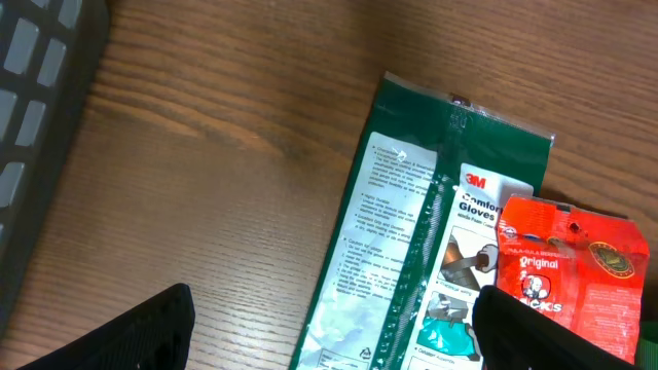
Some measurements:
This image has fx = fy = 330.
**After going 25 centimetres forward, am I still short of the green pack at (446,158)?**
No.

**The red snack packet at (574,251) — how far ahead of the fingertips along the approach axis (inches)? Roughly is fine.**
4 inches.

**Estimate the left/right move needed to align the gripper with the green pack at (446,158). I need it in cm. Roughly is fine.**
9 centimetres to the right.

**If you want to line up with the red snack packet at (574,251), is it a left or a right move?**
Right.

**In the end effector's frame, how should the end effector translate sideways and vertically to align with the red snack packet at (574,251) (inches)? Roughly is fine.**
7 inches to the right, then 3 inches down.

